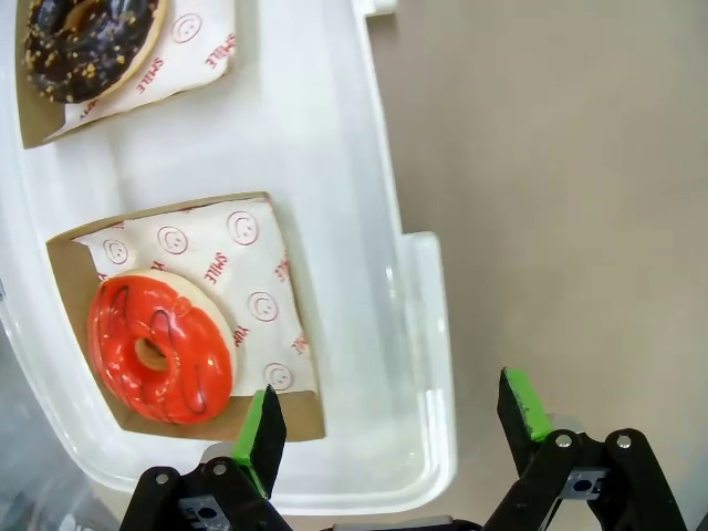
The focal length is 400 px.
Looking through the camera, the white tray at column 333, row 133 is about 7.1 inches away.
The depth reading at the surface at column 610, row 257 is 7.6 inches.
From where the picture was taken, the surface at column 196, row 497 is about 3.5 inches away.
